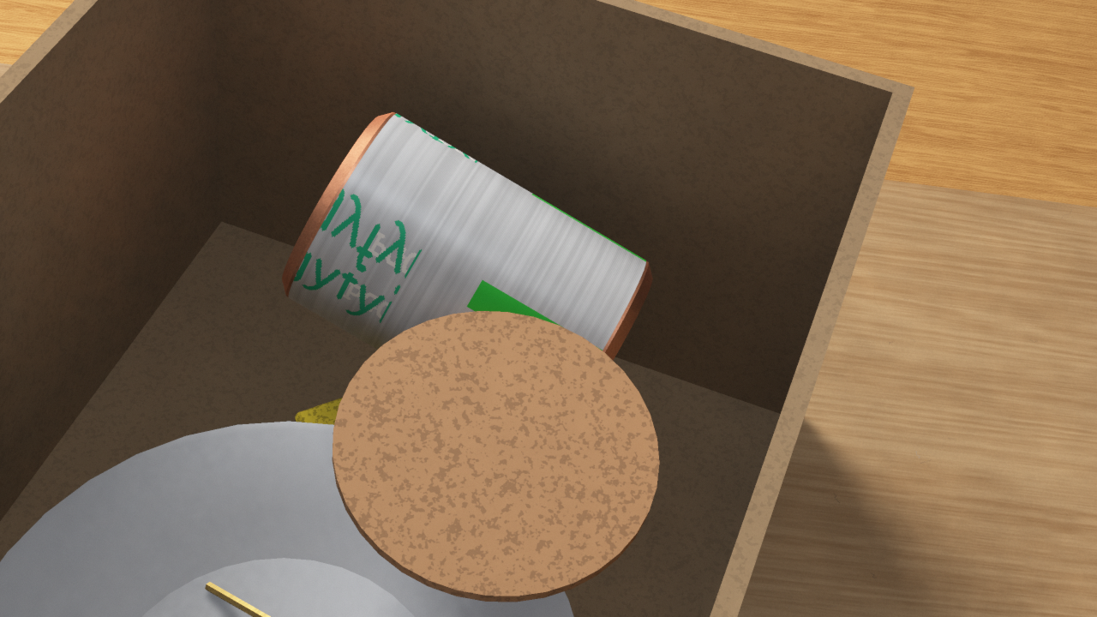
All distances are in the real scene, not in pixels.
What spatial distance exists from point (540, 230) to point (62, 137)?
15.9cm

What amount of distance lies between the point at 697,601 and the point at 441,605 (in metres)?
0.116

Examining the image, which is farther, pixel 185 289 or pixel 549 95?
pixel 185 289

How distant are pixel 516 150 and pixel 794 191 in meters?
0.105

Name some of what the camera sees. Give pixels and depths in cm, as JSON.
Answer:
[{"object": "can", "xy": [452, 247], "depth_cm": 56.6}]

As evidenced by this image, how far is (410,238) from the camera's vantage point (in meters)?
0.564

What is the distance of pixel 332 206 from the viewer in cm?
56.3

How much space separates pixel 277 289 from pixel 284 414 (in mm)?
66

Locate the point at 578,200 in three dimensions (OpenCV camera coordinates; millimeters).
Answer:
(11, -41, 649)

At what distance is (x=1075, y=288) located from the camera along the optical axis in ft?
2.507

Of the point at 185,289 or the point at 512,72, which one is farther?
the point at 185,289

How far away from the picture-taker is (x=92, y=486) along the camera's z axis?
555 mm

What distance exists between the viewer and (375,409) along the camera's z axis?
1.758 ft

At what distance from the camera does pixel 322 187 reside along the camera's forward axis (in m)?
0.692

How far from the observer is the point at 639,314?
67.9cm

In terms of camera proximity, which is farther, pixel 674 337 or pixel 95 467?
pixel 674 337

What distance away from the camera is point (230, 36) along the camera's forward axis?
65.4 cm

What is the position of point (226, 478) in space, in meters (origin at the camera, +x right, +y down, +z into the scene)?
(-0.105, 0.056, 0.565)
